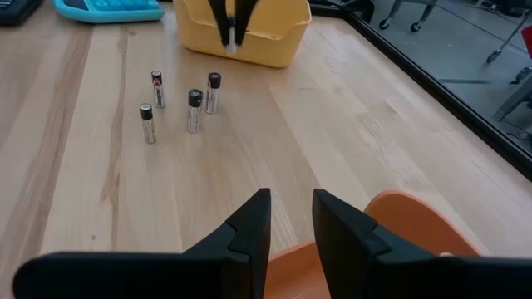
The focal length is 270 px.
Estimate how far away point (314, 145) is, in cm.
31.4
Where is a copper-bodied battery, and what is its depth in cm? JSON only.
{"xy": [155, 74], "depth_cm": 27.8}
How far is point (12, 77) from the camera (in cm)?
29.2
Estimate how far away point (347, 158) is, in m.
0.31
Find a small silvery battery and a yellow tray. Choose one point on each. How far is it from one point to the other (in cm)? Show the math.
Small silvery battery: at (214, 77), depth ≈ 28.6 cm
Yellow tray: at (281, 17), depth ≈ 47.0 cm
Gap in the image plane ≈ 17.5 cm
Depth gap = 47.0 − 28.6 = 18.4 cm
Straight-line distance = √(gap in the image plane² + depth gap²) = √(17.5² + 18.4²) = 25.4 cm
